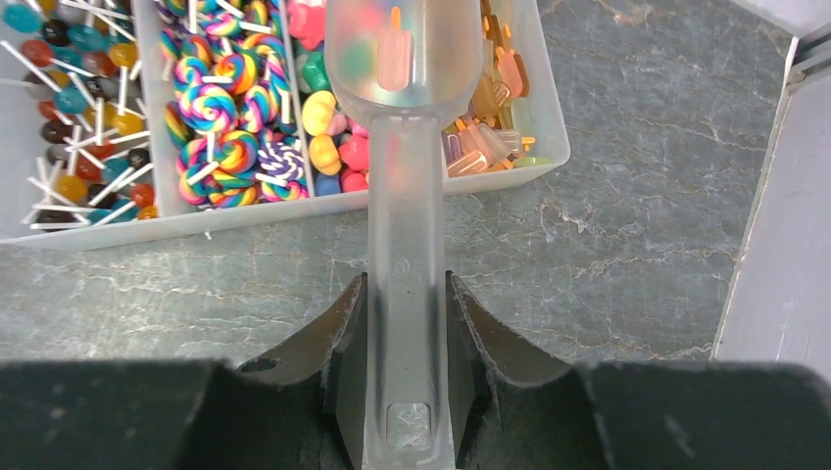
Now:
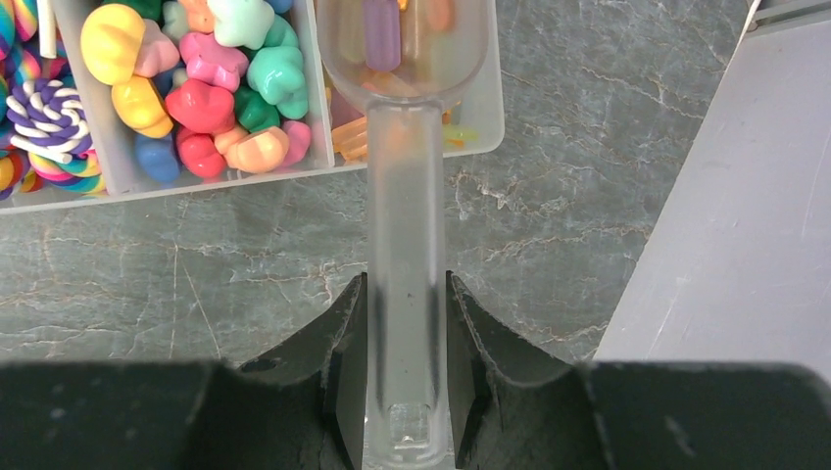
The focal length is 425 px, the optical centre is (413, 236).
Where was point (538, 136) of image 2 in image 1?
[605, 172]
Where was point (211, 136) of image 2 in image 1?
[363, 173]
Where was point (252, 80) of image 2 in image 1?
hidden
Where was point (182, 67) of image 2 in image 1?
[348, 130]
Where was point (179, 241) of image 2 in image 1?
[335, 256]
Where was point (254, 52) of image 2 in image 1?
hidden
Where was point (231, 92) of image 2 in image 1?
hidden
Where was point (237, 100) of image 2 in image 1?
hidden
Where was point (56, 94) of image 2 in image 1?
[281, 148]
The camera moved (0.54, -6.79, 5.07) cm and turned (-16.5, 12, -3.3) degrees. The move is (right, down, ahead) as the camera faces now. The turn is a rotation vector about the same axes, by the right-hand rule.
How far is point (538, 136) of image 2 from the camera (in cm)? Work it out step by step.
In image 1: (605, 172)
Lens distortion: small
With the camera's turn undone = (605, 172) rotated by (16.5, -12, 3.3) degrees = (523, 56)
Disparity in y = 56 - 136 = -80 px
Pixels from centre = 56 - 236 = -180 px
Depth = (focal length × move down - pixels from centre × move ahead) / disparity = (425 × (-6.79) - (-180) × 5.07) / (-80) = (-2885.75 - (-912.6)) / (-80) = -1973.15 / (-80) = 24.7 cm
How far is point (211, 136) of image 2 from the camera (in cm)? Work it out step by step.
In image 1: (363, 173)
Lens distortion: small
With the camera's turn undone = (363, 173) rotated by (16.5, -12, 3.3) degrees = (267, 25)
Disparity in y = 25 - 136 = -111 px
Pixels from centre = 25 - 236 = -211 px
Depth = (focal length × move down - pixels from centre × move ahead) / disparity = (425 × (-6.79) - (-211) × 5.07) / (-111) = (-2885.75 - (-1069.77)) / (-111) = -1815.98 / (-111) = 16.4 cm
